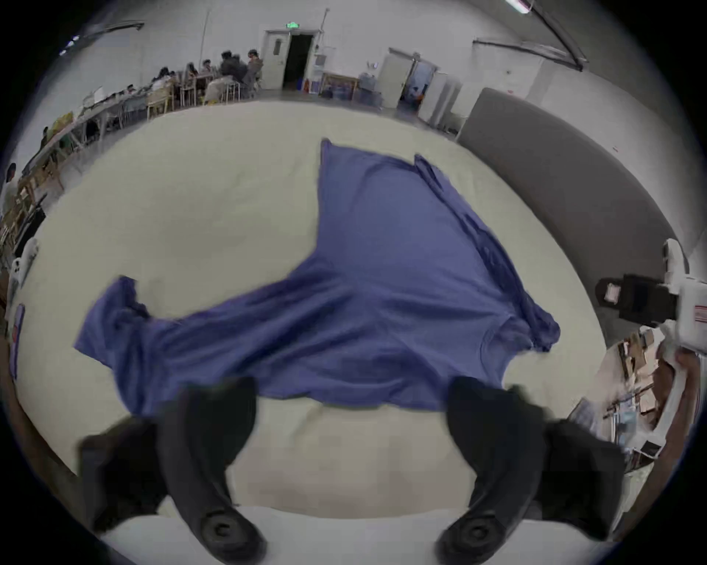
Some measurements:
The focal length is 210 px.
How far back from the lens is point (433, 207)?
A) 0.194 meters
B) 0.369 meters
B) 0.369 meters
How far back from the lens is point (353, 391)?
A) 0.901 meters
B) 0.162 meters
C) 0.287 meters
D) 0.508 meters
B) 0.162 meters
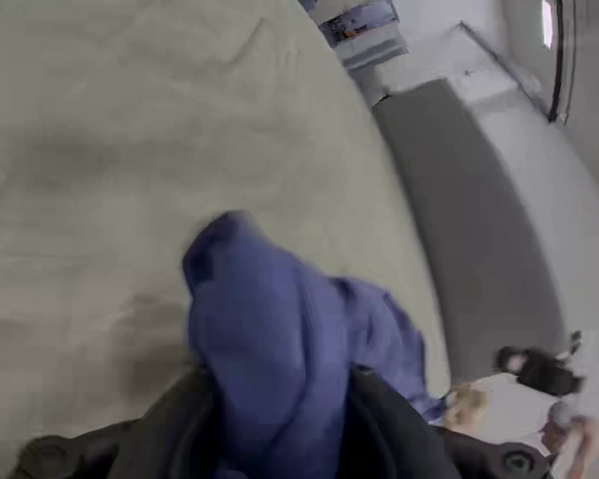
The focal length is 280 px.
How far back from the lens is point (475, 192)?
A) 2.003 meters
B) 0.971 meters
B) 0.971 meters
How far back from the lens is point (415, 137)?
A) 2.358 meters
B) 1.220 meters
B) 1.220 meters
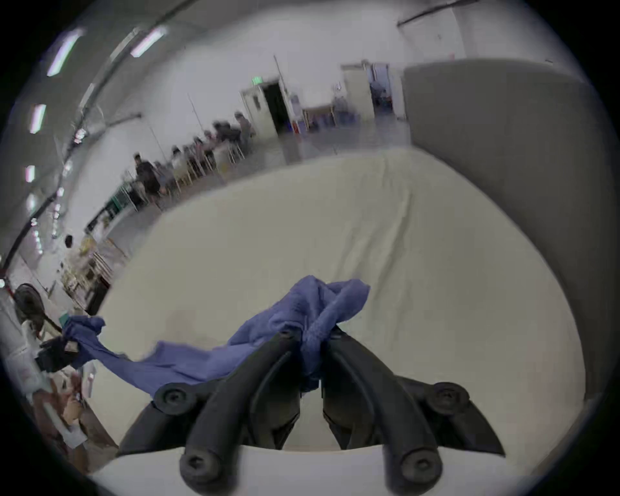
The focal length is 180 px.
How far back from the lens is point (169, 197)?
A) 4.305 meters
B) 8.427 meters
C) 2.199 meters
A) 4.305 meters
How far back from the lens is point (434, 125)?
A) 0.429 meters
B) 0.602 meters
C) 0.846 meters
D) 1.188 meters
B) 0.602 meters
